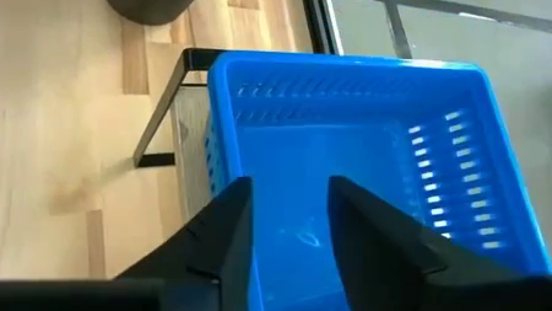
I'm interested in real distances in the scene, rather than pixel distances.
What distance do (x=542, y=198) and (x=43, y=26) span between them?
2.05 metres

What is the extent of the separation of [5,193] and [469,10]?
7.225 feet

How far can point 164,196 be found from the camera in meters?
0.34

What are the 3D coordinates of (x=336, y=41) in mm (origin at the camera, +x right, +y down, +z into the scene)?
(68, -129, 450)

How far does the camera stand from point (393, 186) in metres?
0.25

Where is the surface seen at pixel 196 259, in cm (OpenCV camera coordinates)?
(-1.3, 1.7, 6.5)

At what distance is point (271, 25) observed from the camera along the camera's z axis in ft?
1.42

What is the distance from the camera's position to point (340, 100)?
21.5 cm

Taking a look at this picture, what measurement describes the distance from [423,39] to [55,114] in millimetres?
1756

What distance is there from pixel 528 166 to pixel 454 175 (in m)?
1.91

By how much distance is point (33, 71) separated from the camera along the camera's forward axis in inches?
12.31

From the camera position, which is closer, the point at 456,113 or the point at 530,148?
the point at 456,113

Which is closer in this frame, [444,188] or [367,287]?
[367,287]

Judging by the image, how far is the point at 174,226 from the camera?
332mm

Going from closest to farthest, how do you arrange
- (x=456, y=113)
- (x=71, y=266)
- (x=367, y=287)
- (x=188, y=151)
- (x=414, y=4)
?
(x=367, y=287) → (x=188, y=151) → (x=456, y=113) → (x=71, y=266) → (x=414, y=4)

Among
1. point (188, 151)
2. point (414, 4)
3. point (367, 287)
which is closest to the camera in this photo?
point (367, 287)

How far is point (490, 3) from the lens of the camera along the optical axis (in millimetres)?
2099

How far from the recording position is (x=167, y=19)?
36.6 centimetres

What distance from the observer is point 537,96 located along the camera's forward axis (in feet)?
6.69

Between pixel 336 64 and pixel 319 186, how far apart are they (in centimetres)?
7.2

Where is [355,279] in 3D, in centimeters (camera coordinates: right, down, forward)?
(1.7, 2.6, 8.8)

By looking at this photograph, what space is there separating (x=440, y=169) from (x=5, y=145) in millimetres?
303
